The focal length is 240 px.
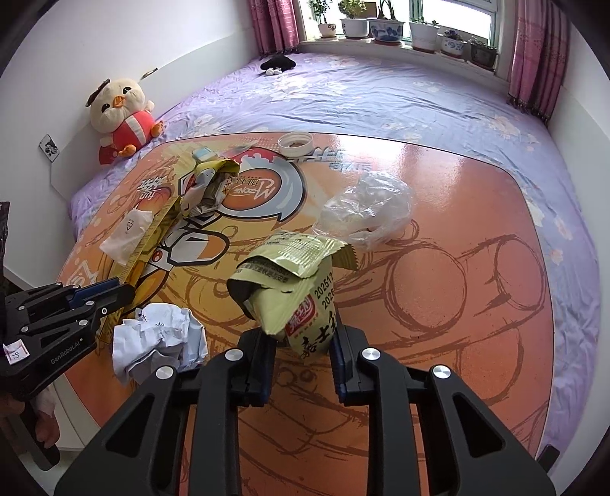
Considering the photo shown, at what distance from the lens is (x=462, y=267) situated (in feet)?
0.462

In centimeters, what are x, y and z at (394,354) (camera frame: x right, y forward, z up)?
(5.2, 11.9, -5.9)

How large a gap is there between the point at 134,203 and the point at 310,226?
0.244 m

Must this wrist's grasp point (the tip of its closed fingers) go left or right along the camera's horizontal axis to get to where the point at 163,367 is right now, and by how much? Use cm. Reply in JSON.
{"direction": "left", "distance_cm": 5.3}

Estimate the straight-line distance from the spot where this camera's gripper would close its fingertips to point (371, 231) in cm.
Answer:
6.1

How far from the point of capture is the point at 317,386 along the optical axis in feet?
0.381

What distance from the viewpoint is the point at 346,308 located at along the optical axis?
0.459 ft

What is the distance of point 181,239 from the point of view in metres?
0.194

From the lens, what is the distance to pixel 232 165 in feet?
0.699

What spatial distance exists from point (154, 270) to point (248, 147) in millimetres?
182

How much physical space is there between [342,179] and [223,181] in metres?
0.113

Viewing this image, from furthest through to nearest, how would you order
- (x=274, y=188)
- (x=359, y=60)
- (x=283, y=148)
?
(x=359, y=60), (x=283, y=148), (x=274, y=188)

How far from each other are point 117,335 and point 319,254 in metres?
0.117

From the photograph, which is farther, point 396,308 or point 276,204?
point 276,204

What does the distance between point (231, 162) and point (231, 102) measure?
1.082 m

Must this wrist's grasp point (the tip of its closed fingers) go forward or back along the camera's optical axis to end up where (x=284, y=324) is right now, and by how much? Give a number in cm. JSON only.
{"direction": "back", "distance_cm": 5.6}

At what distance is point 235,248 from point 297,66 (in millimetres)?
1580

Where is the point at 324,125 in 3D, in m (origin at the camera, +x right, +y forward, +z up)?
(0.067, 0.727, 0.435)

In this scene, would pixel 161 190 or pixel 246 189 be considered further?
pixel 161 190

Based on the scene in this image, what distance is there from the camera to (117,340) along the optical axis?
89 millimetres

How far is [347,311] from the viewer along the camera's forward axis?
13.9cm

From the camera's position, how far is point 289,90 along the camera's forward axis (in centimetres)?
97.2

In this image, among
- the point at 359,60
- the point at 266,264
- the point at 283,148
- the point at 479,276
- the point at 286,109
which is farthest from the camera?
the point at 359,60

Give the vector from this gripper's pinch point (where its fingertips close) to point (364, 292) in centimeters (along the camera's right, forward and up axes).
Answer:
(3.6, 1.5, 1.1)

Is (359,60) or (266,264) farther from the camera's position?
(359,60)

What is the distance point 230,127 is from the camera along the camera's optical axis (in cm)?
81.7

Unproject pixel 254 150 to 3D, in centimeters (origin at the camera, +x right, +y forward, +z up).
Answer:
(-6.1, 25.9, 12.2)
